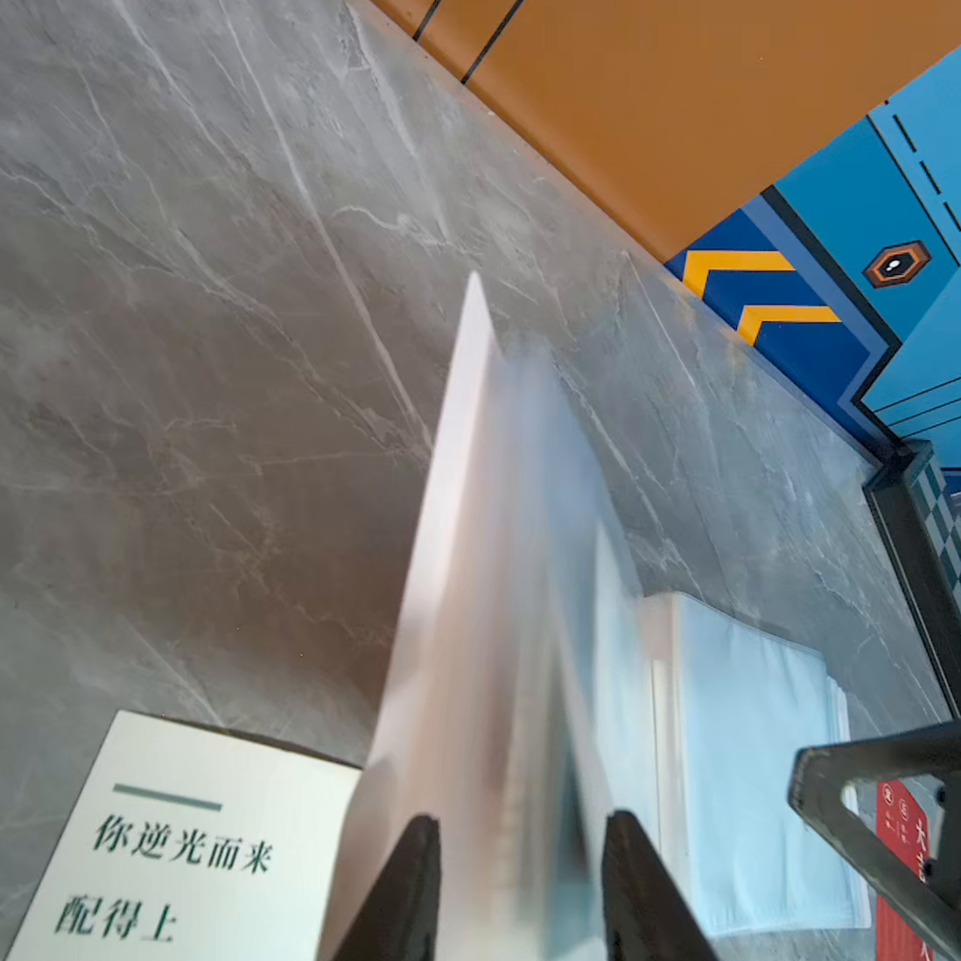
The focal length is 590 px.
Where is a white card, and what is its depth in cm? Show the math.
Pixel: (174, 919)
Edges: (43, 875), (317, 942)
Span in the image = √((317 - 43)² + (942 - 875)²) = 282 px
Physical span ≈ 7.5 cm
Distance = focal length · physical span / span in the image = 590 · 7.5 / 282 = 15.7 cm
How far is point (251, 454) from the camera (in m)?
0.206
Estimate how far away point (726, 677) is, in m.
0.324
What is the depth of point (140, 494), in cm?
18.1
